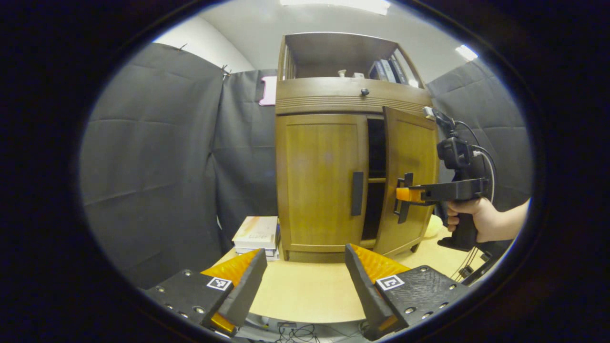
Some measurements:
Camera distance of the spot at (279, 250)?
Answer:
About 61.5 cm
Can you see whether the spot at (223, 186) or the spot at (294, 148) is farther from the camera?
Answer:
The spot at (223, 186)
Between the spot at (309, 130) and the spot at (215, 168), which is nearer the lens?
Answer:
The spot at (309, 130)
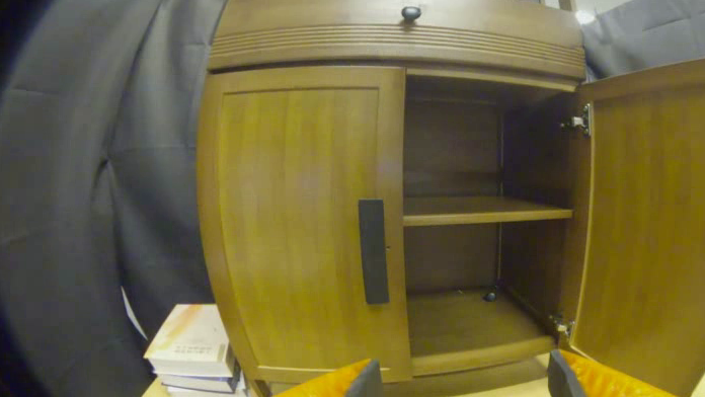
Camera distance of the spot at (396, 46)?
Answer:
About 41.0 cm
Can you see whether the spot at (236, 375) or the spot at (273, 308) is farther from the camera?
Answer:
The spot at (236, 375)
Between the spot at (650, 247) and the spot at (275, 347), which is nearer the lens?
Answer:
The spot at (650, 247)
